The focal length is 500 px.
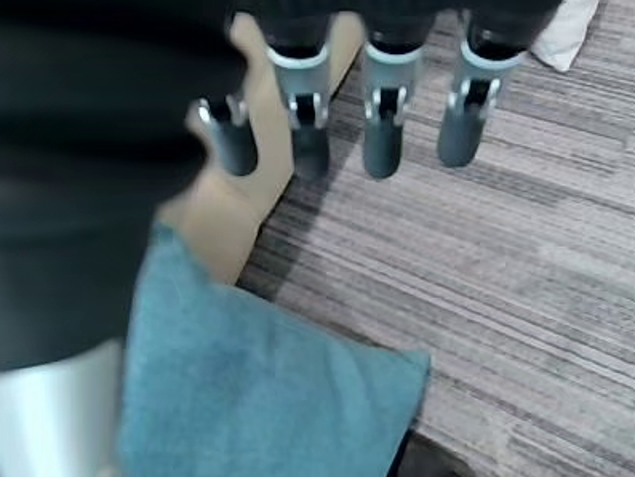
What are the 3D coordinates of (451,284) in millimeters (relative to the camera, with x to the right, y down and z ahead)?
(155, 52, 569)

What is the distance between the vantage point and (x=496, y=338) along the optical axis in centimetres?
53.5

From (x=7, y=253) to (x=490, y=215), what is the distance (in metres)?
0.579

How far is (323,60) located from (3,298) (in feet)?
0.340

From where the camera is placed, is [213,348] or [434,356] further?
[434,356]

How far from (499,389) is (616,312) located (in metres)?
0.148

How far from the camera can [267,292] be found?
0.626 meters

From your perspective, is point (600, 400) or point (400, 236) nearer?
point (600, 400)

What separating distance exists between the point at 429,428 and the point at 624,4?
586 millimetres

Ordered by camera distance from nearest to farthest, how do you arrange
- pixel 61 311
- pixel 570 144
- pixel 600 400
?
pixel 61 311 < pixel 600 400 < pixel 570 144

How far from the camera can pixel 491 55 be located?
0.117 meters

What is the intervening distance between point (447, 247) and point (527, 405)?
7.55 inches

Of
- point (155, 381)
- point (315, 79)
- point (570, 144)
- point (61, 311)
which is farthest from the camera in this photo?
point (570, 144)

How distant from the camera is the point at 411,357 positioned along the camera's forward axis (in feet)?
1.743

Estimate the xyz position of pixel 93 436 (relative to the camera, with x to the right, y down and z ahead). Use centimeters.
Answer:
(-3.5, 3.1, 8.1)

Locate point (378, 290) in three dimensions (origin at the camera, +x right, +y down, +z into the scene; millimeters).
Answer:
(72, 62, 590)

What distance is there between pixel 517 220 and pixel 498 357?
6.38 inches

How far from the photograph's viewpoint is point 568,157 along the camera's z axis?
0.584 m

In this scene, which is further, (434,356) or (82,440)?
(434,356)

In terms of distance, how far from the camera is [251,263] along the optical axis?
645 millimetres

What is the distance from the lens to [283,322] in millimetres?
404

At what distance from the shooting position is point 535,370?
515 mm

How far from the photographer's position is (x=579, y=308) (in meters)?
0.524
